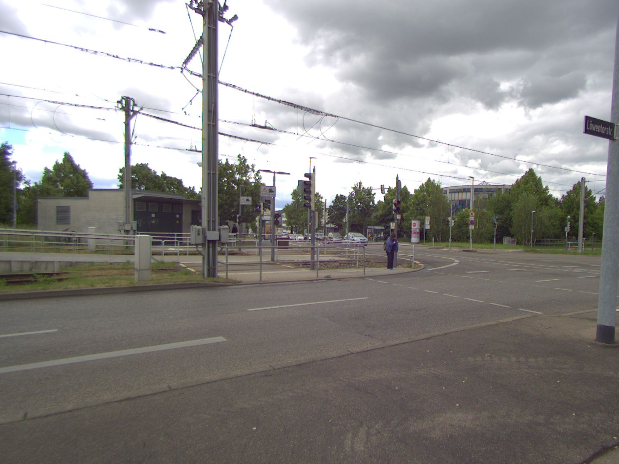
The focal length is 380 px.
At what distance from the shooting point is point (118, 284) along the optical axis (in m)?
9.30

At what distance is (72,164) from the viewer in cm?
4362

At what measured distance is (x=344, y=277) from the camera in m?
12.2

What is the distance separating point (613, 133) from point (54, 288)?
10.5 metres

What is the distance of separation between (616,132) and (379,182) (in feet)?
121

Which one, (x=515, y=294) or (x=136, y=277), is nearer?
(x=515, y=294)

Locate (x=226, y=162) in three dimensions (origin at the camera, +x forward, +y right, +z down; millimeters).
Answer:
(31935, -6722, -5480)

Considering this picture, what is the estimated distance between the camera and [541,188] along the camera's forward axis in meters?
63.7

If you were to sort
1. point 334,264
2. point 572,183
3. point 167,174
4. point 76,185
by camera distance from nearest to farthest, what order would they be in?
point 334,264
point 76,185
point 167,174
point 572,183

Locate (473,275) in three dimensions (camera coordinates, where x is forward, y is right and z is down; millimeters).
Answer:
(13254, 5785, 1465)

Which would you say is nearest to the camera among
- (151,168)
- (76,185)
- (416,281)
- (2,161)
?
(416,281)

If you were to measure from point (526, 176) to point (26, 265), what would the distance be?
6997cm

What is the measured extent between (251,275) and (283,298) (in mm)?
4006

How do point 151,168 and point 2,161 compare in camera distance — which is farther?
point 151,168

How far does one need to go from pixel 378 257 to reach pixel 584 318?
14505mm

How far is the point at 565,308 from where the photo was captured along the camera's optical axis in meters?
7.41

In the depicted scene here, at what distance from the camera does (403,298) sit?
852 centimetres

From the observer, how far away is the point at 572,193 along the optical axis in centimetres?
6406

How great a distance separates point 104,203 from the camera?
28057 mm

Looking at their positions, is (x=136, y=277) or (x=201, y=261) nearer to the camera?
(x=136, y=277)

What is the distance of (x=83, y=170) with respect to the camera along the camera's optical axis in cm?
4343

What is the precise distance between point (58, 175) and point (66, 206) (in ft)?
56.3

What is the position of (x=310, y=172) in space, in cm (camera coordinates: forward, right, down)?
(1490, 6, -220)
